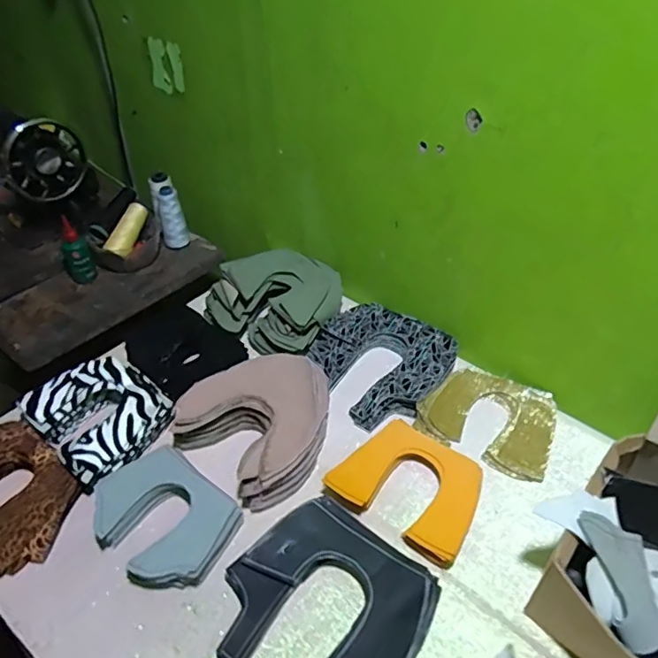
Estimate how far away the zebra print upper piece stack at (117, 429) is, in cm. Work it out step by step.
Endpoints: (62, 462), (155, 383)
Actual size ≈ 15.7 cm
Size in pixels = √((155 − 62)² + (462 − 383)²) = 122 px
Focal length ≈ 550 px
Distance from the camera = focal length × actual size / size in pixels = 550 × 15.7 / 122 = 70.8 cm
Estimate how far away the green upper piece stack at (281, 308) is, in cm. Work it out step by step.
Endpoints: (206, 299), (342, 299)
Actual size ≈ 20.8 cm
Size in pixels = 342 − 206 = 136 px
Distance from the camera = focal length × actual size / size in pixels = 550 × 20.8 / 136 = 84.1 cm
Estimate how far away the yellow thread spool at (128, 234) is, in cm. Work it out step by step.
Endpoints: (144, 206), (113, 254)
Actual size ≈ 10.1 cm
Size in pixels = √((144 − 113)² + (254 − 206)²) = 57 px
Distance from the camera = focal length × actual size / size in pixels = 550 × 10.1 / 57 = 97.5 cm
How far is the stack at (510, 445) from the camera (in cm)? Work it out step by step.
Endpoints: (420, 401), (551, 445)
Actual size ≈ 17.7 cm
Size in pixels = √((551 − 420)² + (445 − 401)²) = 138 px
Distance from the camera = focal length × actual size / size in pixels = 550 × 17.7 / 138 = 70.5 cm
